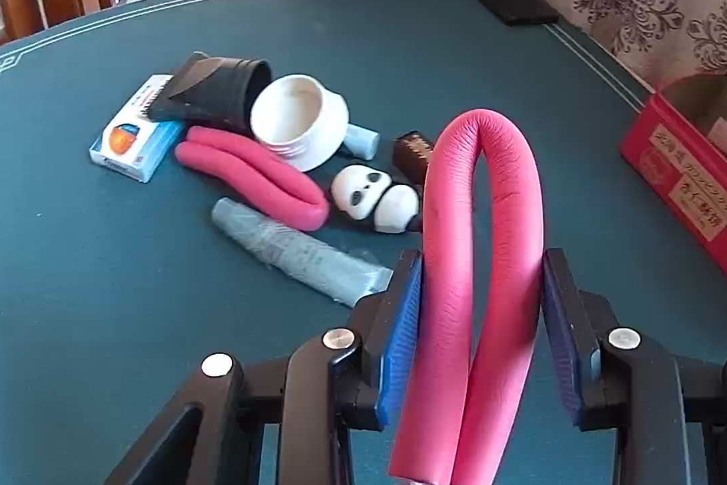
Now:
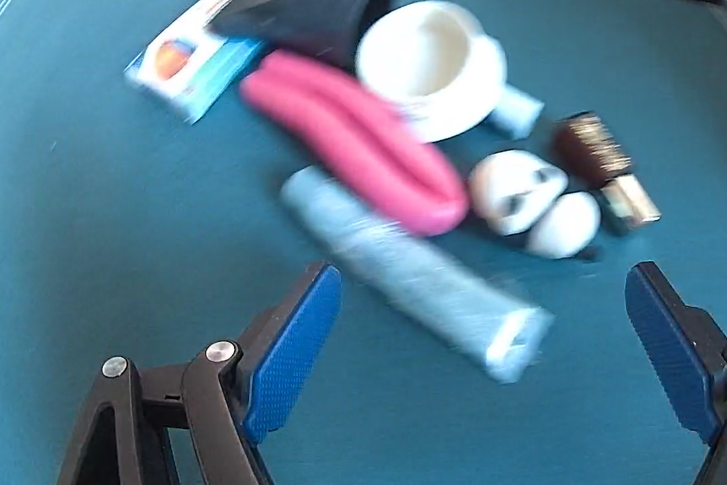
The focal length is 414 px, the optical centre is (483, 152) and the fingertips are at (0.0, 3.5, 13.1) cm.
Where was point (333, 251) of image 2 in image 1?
[248, 247]
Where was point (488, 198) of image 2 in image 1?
[341, 197]
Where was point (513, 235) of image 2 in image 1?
[362, 219]
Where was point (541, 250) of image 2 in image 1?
[384, 227]
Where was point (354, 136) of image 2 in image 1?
[252, 174]
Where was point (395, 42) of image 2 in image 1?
[272, 106]
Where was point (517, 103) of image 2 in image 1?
[360, 135]
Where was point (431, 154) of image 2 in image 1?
[302, 177]
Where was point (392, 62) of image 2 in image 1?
[272, 120]
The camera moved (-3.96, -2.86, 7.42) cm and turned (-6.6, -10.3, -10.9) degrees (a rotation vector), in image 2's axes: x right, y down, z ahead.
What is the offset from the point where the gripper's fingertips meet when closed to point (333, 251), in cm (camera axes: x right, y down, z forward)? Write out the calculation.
In image 1: (248, 247)
Lens distortion: noticeable, but triangulation still works here
With the camera's turn undone = (248, 247) rotated by (6.6, 10.3, 10.9) degrees = (332, 158)
Disparity in y = 158 - 251 = -93 px
Pixels from centre = 158 - 152 = 6 px
Depth = (focal length × move down - pixels from centre × move ahead) / disparity = (414 × (-2.86) - 6 × 7.42) / (-93) = (-1184.04 - 44.52) / (-93) = -1228.56 / (-93) = 13.2 cm
Right of the camera ≈ -5.0 cm
Down from the camera ≈ 3.3 cm
Offset = (right, down, depth) - fingertips = (-5.0, 3.3, 13.2) - (0.0, 3.5, 13.1) = (-5.0, -0.2, 0.1) cm
Would the fingertips close on that exact spot? no
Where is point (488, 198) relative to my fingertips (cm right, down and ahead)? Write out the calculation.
In image 1: (341, 197)
Lens distortion: too large to triangulate
Estimated depth ≈ 14.8 cm
Right of the camera = (x - centre x) × depth / focal length = (488 - 483) × 14.8 / 414 = 0.2 cm
Down from the camera = (y - centre y) × depth / focal length = (198 - 152) × 14.8 / 414 = 1.6 cm
Offset = (right, down, depth) - fingertips = (0.2, 1.6, 14.8) - (0.0, 3.5, 13.1) = (0.2, -1.9, 1.7) cm
Would the fingertips close on that exact spot? no
